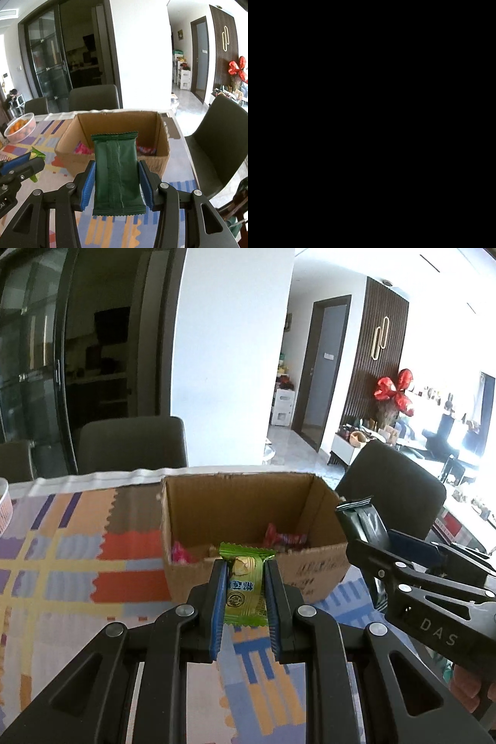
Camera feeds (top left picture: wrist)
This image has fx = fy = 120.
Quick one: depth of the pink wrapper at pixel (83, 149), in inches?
13in.
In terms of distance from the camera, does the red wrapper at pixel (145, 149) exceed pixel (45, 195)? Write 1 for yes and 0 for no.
1
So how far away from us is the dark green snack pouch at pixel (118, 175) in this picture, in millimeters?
I'd say 103mm.
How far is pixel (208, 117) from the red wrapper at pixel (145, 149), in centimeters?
54cm or so.
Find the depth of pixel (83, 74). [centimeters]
Depth: 307cm.
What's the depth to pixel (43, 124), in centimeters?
Pixel (43, 124) sits about 62cm away.
